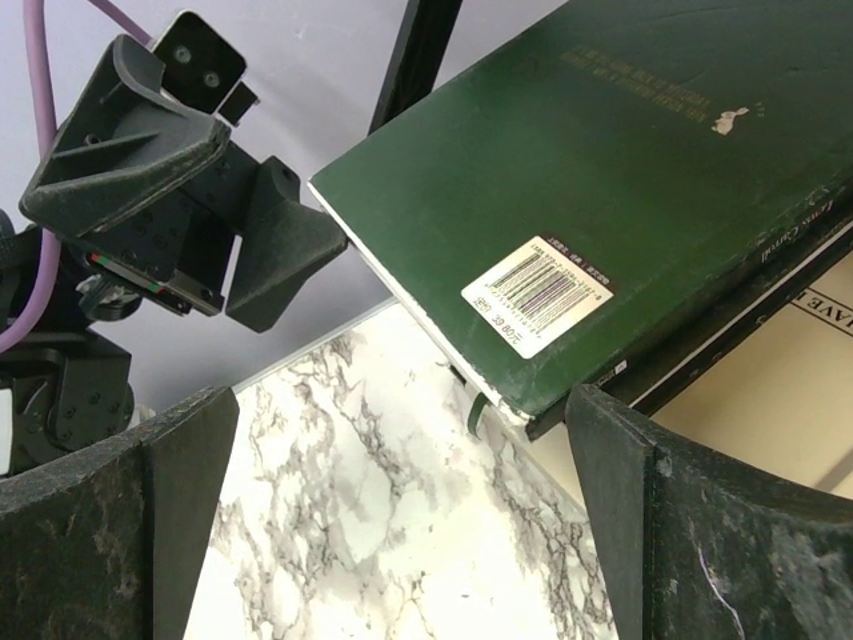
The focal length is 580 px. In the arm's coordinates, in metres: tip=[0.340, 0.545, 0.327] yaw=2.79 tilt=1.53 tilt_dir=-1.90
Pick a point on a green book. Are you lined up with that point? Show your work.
Green book: at (583, 190)
Going straight down, the gripper lands at: (553, 615)
Error right in the image ≈ 0.058 m
Error up in the image ≈ 0.074 m
Image right, in the arm's axes = (cos(yaw), sin(yaw)) = (cos(2.79), sin(2.79)) = (-0.939, 0.344)
Image up, in the arm's axes = (-sin(yaw), cos(yaw)) = (-0.344, -0.939)
Move = error right × image right + error up × image up = 0.058 × (-0.939, 0.344) + 0.074 × (-0.344, -0.939) = (-0.080, -0.050) m
Target = tip + move = (0.340, 0.545) + (-0.080, -0.050) = (0.260, 0.495) m
Length of the move = √((-0.080)² + (-0.050)²) = 0.094 m
Lined up (within 0.02 m)? 0.094 ≥ 0.02, so no
